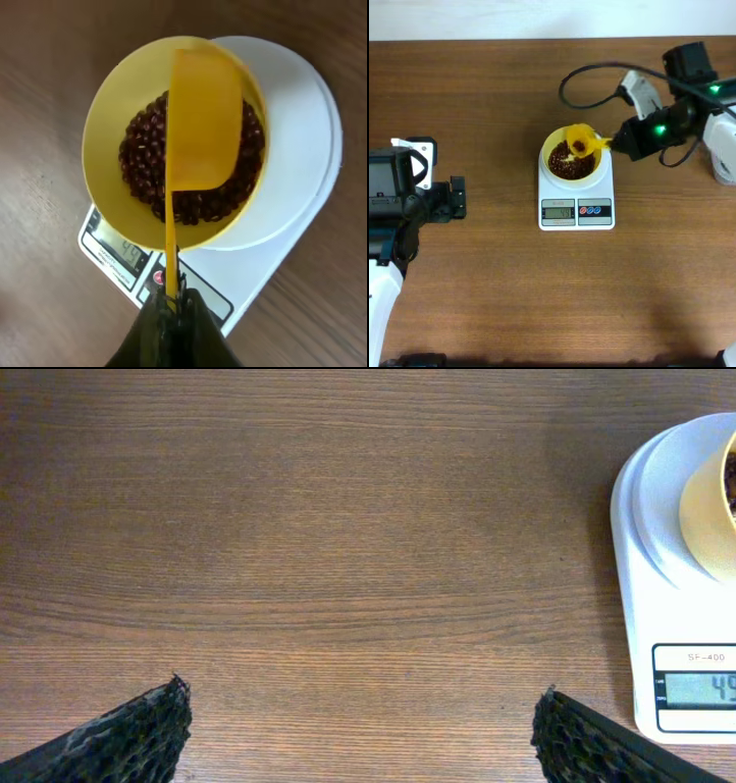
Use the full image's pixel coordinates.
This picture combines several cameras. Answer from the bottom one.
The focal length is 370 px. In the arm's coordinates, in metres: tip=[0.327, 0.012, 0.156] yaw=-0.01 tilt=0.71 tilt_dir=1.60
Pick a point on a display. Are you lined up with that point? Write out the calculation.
Display: at (699, 689)
Where the gripper would land, going straight down: (374, 686)
Offset right in the image ≈ 0.207 m
Offset up in the image ≈ 0.000 m
Image right, in the arm's axes = (cos(yaw), sin(yaw)) = (cos(-0.01), sin(-0.01)) = (1.000, -0.010)
Image up, in the arm's axes = (-sin(yaw), cos(yaw)) = (0.010, 1.000)
Move = offset right × image right + offset up × image up = 0.207 × (1.000, -0.010) + 0.000 × (0.010, 1.000) = (0.207, -0.002) m
Goal = tip + move = (0.327, 0.012) + (0.207, -0.002) = (0.534, 0.010) m
Length of the move = √(0.207² + (-0.002)²) = 0.207 m
Lined up (within 0.02 m)? 0.207 ≥ 0.02, so no
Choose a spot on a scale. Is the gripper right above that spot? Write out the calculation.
Scale: at (678, 645)
Where the gripper would land, going straight down: (374, 686)
Offset right in the image ≈ 0.196 m
Offset up in the image ≈ 0.027 m
Image right, in the arm's axes = (cos(yaw), sin(yaw)) = (cos(-0.01), sin(-0.01)) = (1.000, -0.010)
Image up, in the arm's axes = (-sin(yaw), cos(yaw)) = (0.010, 1.000)
Move = offset right × image right + offset up × image up = 0.196 × (1.000, -0.010) + 0.027 × (0.010, 1.000) = (0.196, 0.025) m
Goal = tip + move = (0.327, 0.012) + (0.196, 0.025) = (0.523, 0.037) m
Length of the move = √(0.196² + 0.025²) = 0.198 m
Lined up (within 0.02 m)? 0.198 ≥ 0.02, so no
